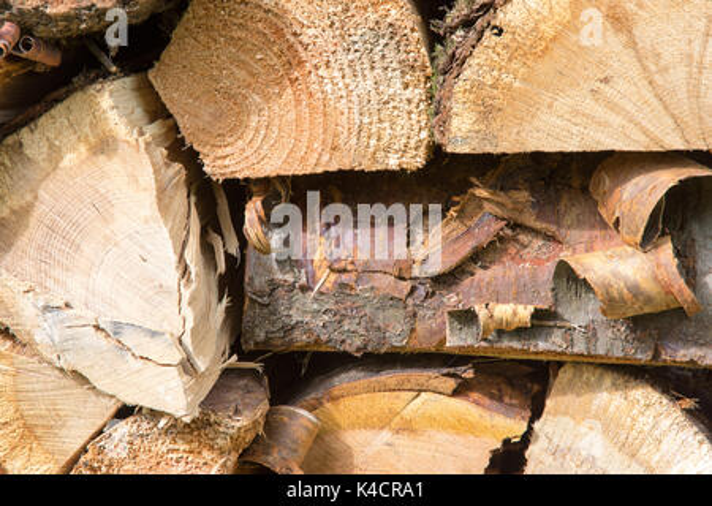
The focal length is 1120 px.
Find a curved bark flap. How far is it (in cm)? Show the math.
Pixel: (635, 280)
Endpoints: (557, 266), (693, 294)
Apparent span = √((693 - 557)² + (294 - 266)²) = 139 px
Real span ≈ 6.0 cm
Distance = focal length · real span / apparent span = 1120 · 6.0 / 139 = 48.3 cm
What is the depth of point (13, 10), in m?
0.46
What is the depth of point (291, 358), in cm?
60.7
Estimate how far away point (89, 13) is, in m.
0.46
